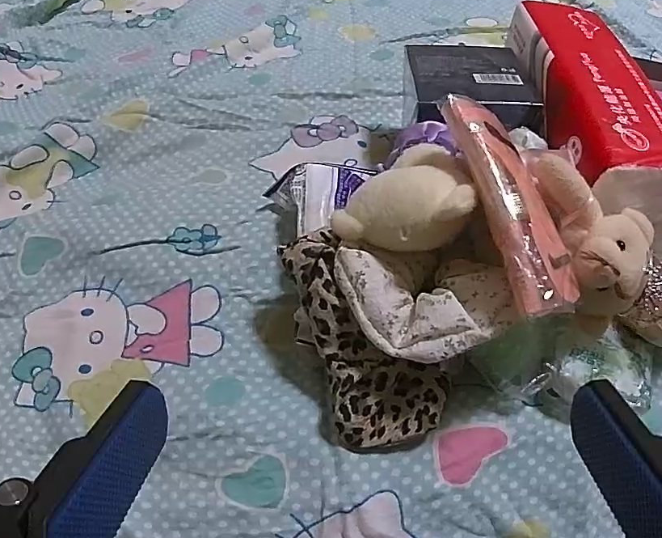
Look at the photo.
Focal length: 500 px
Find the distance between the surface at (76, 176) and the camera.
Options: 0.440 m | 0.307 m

0.307 m

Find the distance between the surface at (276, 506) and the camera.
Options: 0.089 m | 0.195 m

0.195 m

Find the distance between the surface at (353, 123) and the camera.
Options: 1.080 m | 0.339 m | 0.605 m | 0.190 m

0.339 m

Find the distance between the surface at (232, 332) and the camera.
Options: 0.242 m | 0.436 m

0.242 m

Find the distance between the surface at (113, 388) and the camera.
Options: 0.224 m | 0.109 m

0.224 m

